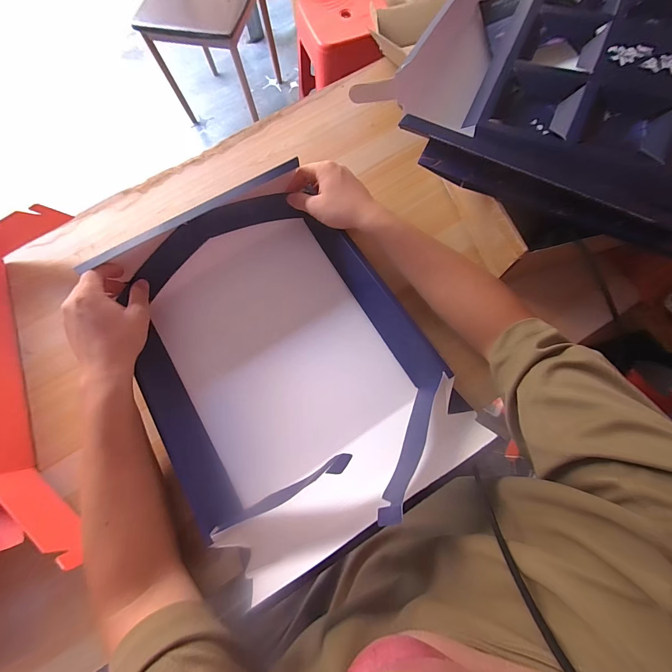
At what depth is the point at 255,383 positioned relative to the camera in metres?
0.462

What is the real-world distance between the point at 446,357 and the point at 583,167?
0.279m

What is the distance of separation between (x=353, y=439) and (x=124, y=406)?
28.5 centimetres

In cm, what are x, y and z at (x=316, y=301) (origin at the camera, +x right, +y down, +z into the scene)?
(-3.0, -5.2, 47.0)

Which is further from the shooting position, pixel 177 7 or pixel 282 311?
pixel 177 7

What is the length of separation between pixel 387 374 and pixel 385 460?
10.9 cm

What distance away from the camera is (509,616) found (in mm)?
242

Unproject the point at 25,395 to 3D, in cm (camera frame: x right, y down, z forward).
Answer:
(-46.5, 8.9, 47.4)

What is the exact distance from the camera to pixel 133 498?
1.180 ft

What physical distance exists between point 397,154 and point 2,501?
2.369 feet

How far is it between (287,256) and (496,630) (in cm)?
43.9

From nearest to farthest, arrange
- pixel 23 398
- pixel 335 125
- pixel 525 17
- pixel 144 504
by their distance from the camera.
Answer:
pixel 144 504
pixel 525 17
pixel 23 398
pixel 335 125

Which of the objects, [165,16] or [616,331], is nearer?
[616,331]

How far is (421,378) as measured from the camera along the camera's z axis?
0.410 meters

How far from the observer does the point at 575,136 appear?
1.141 feet

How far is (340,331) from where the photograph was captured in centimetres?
46.4

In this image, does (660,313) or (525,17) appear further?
(660,313)

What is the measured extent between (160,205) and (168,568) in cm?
54.6

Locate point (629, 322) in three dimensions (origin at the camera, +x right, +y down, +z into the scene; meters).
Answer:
(0.517, -0.025, 0.559)

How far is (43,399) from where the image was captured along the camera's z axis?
485 millimetres

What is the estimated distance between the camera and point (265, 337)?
18.56 inches

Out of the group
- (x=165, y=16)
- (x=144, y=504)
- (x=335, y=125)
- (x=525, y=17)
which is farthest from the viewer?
(x=165, y=16)

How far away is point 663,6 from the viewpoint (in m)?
0.406
